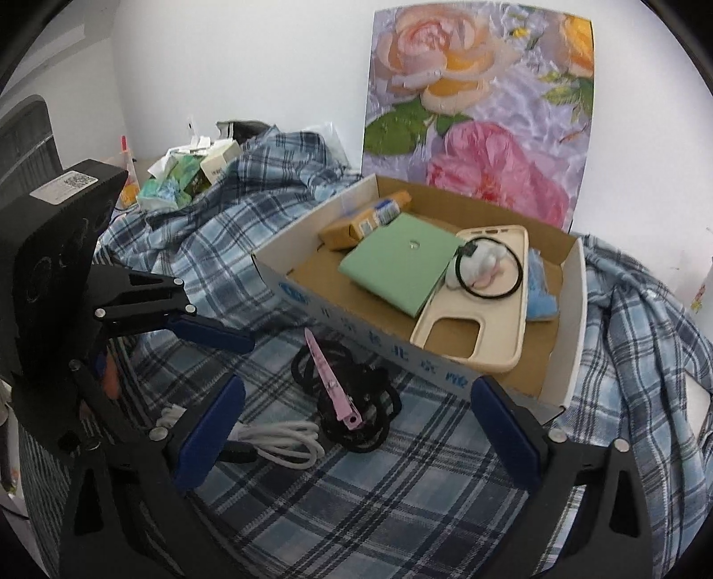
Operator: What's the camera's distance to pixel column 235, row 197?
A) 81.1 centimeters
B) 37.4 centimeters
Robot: B) 37.4 centimeters
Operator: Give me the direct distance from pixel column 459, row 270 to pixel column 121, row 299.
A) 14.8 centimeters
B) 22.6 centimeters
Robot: B) 22.6 centimeters
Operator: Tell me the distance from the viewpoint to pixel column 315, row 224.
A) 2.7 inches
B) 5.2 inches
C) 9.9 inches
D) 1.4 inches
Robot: C) 9.9 inches
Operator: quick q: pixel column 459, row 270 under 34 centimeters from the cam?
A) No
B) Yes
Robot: B) Yes
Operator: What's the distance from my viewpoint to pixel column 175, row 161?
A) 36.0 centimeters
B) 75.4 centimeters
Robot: A) 36.0 centimeters
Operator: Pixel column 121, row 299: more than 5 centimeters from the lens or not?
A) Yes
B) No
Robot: A) Yes
